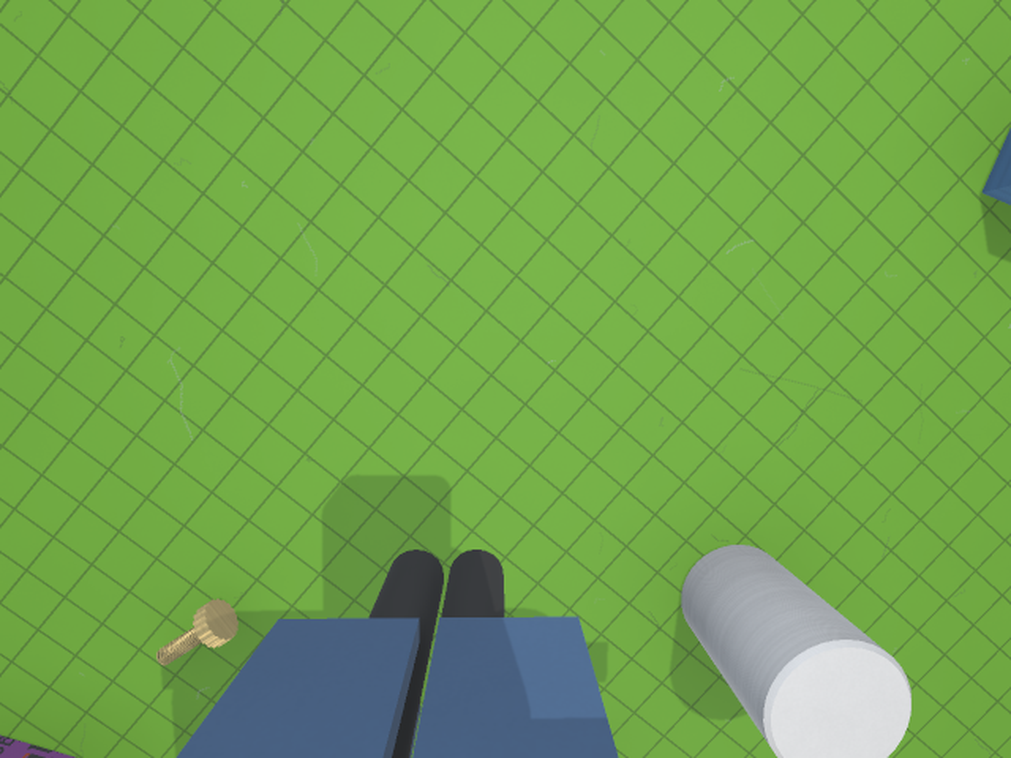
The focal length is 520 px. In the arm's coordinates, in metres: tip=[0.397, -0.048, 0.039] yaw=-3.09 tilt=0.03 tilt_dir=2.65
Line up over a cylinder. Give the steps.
Cylinder: at (795, 659)
Going straight down, the gripper lands at: (460, 473)
Gap right in the image ~ 0.086 m
Gap up in the image ~ -0.032 m
Image right, in the arm's axes = (cos(yaw), sin(yaw)) = (cos(-3.09), sin(-3.09)) = (-0.999, -0.052)
Image up, in the arm's axes = (-sin(yaw), cos(yaw)) = (0.052, -0.999)
Move = gap right * image right + gap up * image up = 0.086 * (-0.999, -0.052) + (-0.032) * (0.052, -0.999) = (-0.088, 0.027) m
New position = tip + move = (0.397, -0.048) + (-0.088, 0.027) = (0.309, -0.021) m
Length of the move = sqrt((-0.088)**2 + 0.027**2) = 0.092 m
Already lined up (within 0.02 m)? 0.092 >= 0.02, so no
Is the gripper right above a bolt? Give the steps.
Bolt: at (206, 630)
Going straight down, the gripper lands at: (460, 473)
Gap right in the image ~ -0.081 m
Gap up in the image ~ -0.047 m
Image right, in the arm's axes = (cos(yaw), sin(yaw)) = (cos(-3.09), sin(-3.09)) = (-0.999, -0.052)
Image up, in the arm's axes = (-sin(yaw), cos(yaw)) = (0.052, -0.999)
Move = gap right * image right + gap up * image up = -0.081 * (-0.999, -0.052) + (-0.047) * (0.052, -0.999) = (0.078, 0.051) m
New position = tip + move = (0.397, -0.048) + (0.078, 0.051) = (0.475, 0.003) m
Length of the move = sqrt(0.078**2 + 0.051**2) = 0.093 m
Lined up (within 0.02 m)? 0.093 >= 0.02, so no
